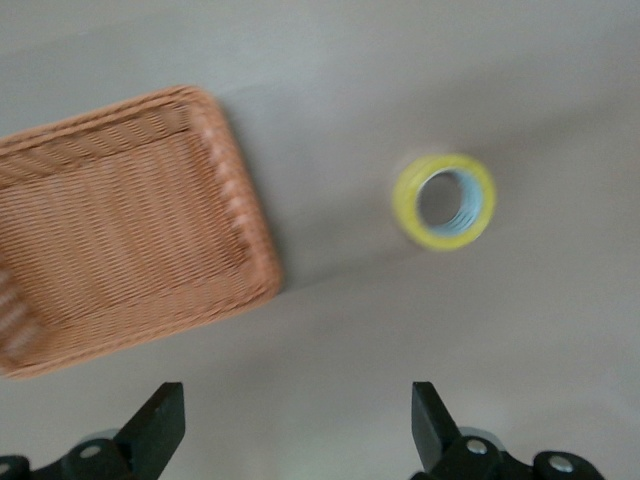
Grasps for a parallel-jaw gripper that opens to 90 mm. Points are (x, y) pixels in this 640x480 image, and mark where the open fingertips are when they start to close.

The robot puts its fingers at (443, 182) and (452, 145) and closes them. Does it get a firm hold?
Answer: Yes

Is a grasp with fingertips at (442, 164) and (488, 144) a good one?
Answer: No

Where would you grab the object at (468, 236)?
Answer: [[447, 183], [462, 149]]

